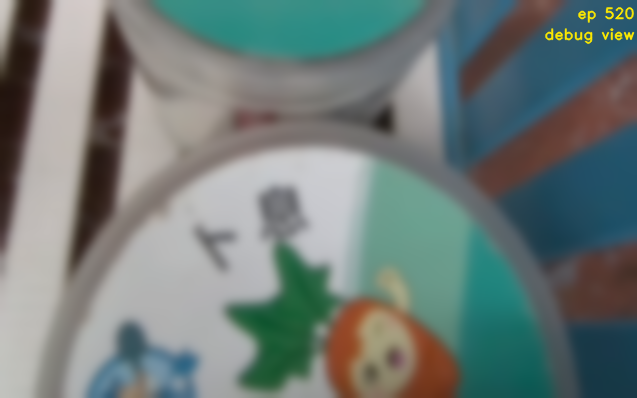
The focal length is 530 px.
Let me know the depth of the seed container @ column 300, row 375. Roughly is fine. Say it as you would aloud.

Eight centimetres.

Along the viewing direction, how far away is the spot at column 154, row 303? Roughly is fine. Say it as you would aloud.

Eight centimetres.

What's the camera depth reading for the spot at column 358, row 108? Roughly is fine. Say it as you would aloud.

Twelve centimetres.

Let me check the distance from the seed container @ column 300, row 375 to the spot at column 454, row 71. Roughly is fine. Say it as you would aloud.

Fourteen centimetres.

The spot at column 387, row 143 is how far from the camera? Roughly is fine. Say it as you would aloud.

Nine centimetres.

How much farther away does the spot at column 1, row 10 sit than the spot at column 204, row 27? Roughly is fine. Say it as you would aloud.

Eight centimetres.

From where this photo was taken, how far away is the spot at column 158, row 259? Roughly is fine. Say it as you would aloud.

Eight centimetres.

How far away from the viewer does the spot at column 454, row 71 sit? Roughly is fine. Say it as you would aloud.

Twenty centimetres.

